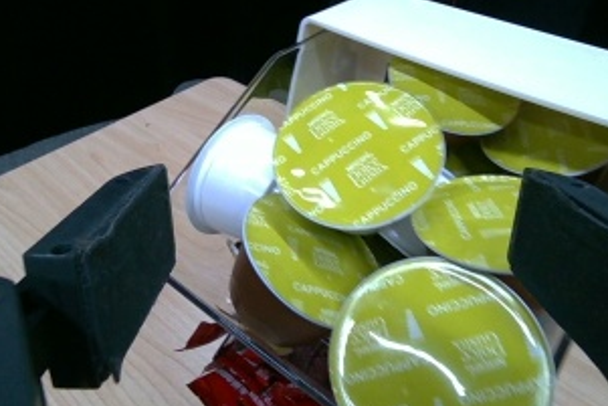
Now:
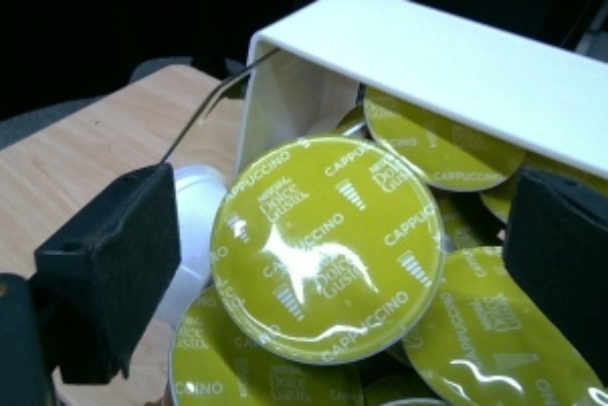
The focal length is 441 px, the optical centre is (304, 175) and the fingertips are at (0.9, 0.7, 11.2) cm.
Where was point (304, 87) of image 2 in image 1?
[340, 66]
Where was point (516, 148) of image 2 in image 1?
[511, 103]
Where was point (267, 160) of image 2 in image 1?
[314, 99]
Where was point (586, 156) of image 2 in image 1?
[569, 104]
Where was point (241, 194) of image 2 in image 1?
[295, 122]
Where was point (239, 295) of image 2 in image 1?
[293, 187]
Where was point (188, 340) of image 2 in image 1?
[255, 220]
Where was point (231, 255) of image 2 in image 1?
[288, 162]
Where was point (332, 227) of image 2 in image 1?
[362, 141]
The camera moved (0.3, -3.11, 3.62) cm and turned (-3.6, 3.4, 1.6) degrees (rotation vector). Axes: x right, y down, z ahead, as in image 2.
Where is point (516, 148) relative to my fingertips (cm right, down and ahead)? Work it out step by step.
Same point in image 1: (511, 103)
Lens distortion: small
Without the rotation = (511, 103) rotated by (3.6, -3.4, -1.6) degrees = (480, 71)
Disparity in y = 71 - 148 = -77 px
Pixels from centre = 71 - 175 = -104 px
Depth = (focal length * move down - pixels from centre * move ahead) / disparity = (441 * (-3.11) - (-104) * 3.62) / (-77) = (-1371.51 - (-376.48)) / (-77) = -995.03 / (-77) = 12.9 cm
Right of the camera = (x - centre x) * depth / focal length = (516 - 304) * 12.9 / 441 = 6.2 cm
Down from the camera = (y - centre y) * depth / focal length = (148 - 175) * 12.9 / 441 = -0.8 cm
From the fingertips = (right, down, depth) - fingertips = (6.2, -0.8, 12.9) - (0.9, 0.7, 11.2) = (5.3, -1.5, 1.7) cm
Between the fingers? no
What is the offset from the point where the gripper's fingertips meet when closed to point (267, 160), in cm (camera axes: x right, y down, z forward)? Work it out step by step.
Same point in image 1: (314, 99)
Lens distortion: small
Without the rotation = (314, 99) rotated by (3.6, -3.4, -1.6) degrees = (285, 70)
Disparity in y = 70 - 160 = -90 px
Pixels from centre = 70 - 175 = -105 px
Depth = (focal length * move down - pixels from centre * move ahead) / disparity = (441 * (-3.11) - (-105) * 3.62) / (-90) = (-1371.51 - (-380.1)) / (-90) = -991.41 / (-90) = 11.0 cm
Right of the camera = (x - centre x) * depth / focal length = (267 - 304) * 11.0 / 441 = -0.9 cm
Down from the camera = (y - centre y) * depth / focal length = (160 - 175) * 11.0 / 441 = -0.4 cm
From the fingertips = (right, down, depth) - fingertips = (-0.9, -0.4, 11.0) - (0.9, 0.7, 11.2) = (-1.8, -1.1, -0.2) cm
Between the fingers? maybe
